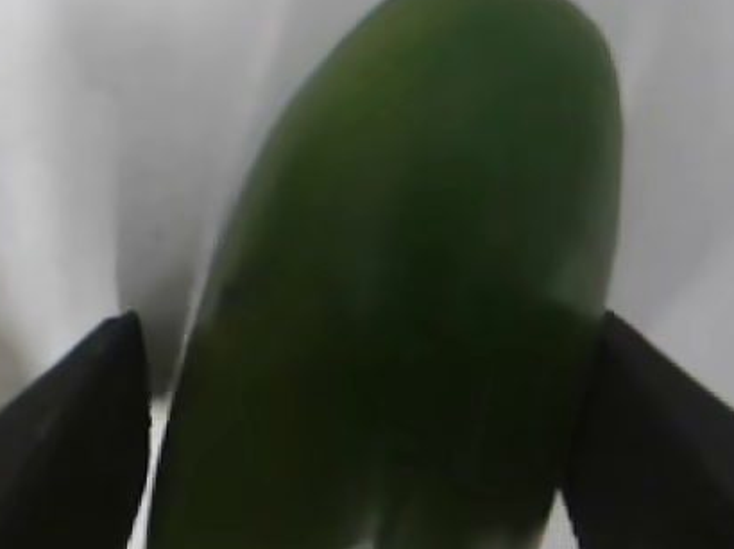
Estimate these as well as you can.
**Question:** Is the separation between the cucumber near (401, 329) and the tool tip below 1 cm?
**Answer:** no

